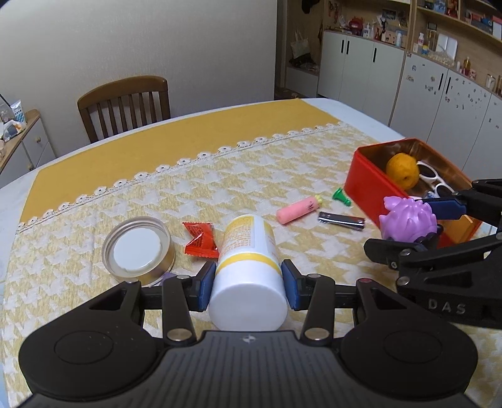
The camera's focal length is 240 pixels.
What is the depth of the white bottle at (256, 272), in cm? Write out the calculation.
Physical span ≈ 3.7 cm
Edges: (215, 272), (281, 272)
Apparent span = 281 − 215 = 66 px
Distance from the camera = focal length × physical span ÷ apparent span = 240 × 3.7 ÷ 66 = 13.5 cm
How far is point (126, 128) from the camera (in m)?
0.958
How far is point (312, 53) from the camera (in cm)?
250.1
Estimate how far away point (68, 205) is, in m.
0.285
